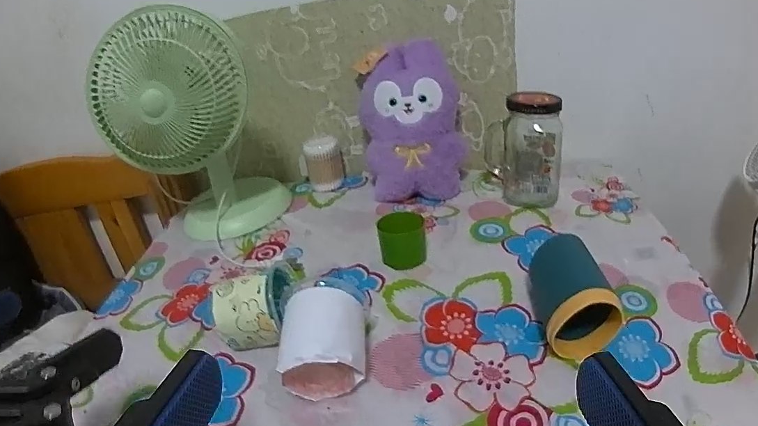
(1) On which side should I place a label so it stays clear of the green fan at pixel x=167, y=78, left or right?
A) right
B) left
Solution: A
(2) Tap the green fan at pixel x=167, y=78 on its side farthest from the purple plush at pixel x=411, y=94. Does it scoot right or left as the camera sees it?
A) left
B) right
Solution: B
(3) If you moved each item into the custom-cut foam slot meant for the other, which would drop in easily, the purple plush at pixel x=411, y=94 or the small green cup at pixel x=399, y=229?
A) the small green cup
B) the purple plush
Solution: A
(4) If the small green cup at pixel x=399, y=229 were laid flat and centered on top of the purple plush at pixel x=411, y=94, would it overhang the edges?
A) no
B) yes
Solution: A
